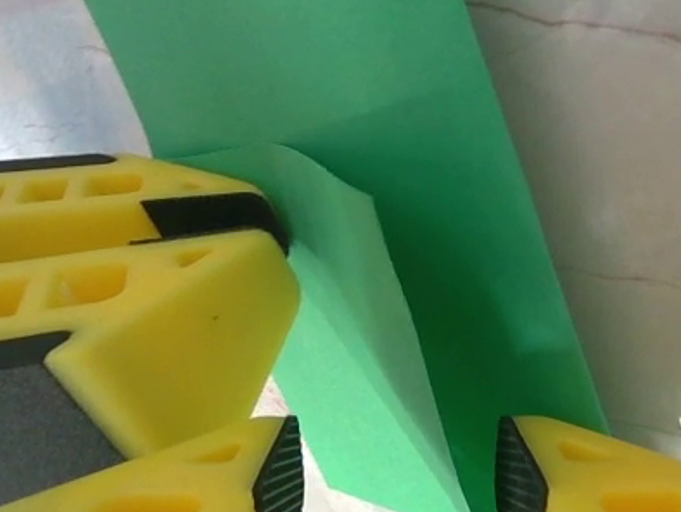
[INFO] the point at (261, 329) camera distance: 10.8cm
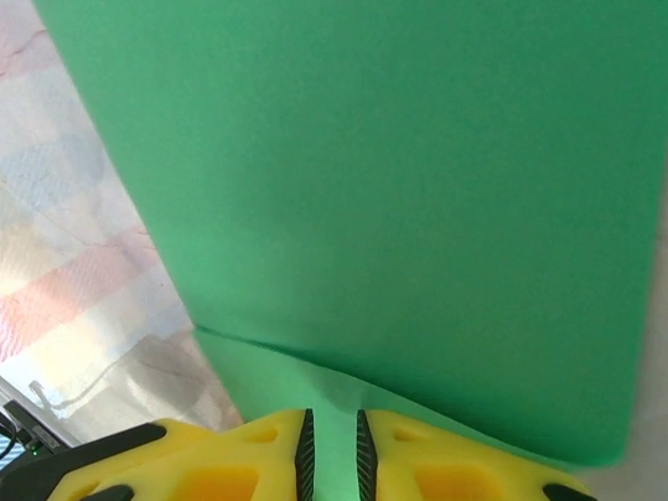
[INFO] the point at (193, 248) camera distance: 11.0cm
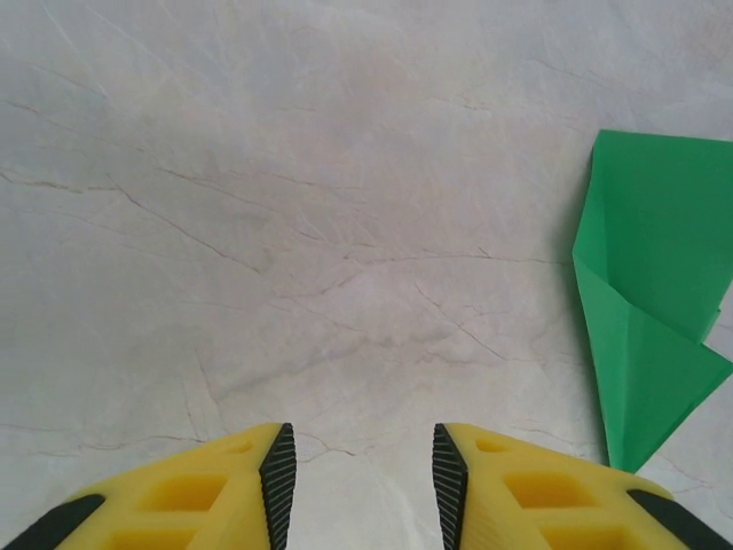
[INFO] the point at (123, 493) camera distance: 6.3cm
